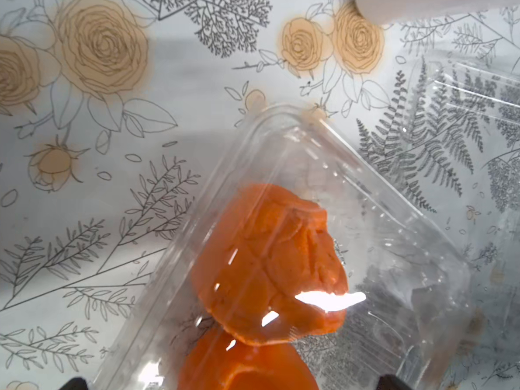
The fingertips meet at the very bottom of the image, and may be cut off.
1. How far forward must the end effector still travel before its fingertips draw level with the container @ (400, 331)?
around 0.099m
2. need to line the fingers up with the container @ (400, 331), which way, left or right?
right
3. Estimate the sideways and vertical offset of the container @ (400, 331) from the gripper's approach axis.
right: 0.128m, down: 0.080m
